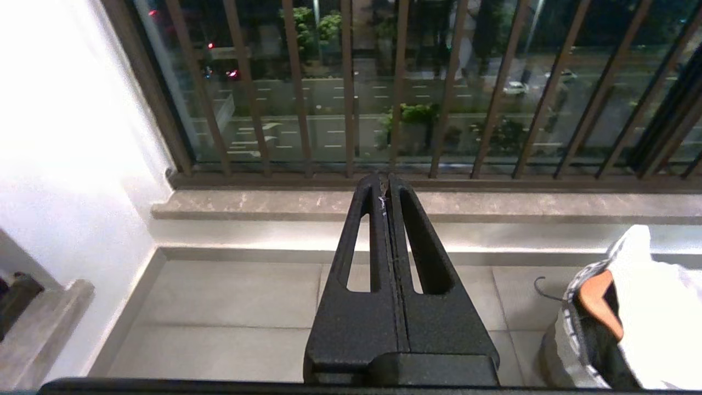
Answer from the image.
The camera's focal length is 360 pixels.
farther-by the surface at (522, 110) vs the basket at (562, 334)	16 cm.
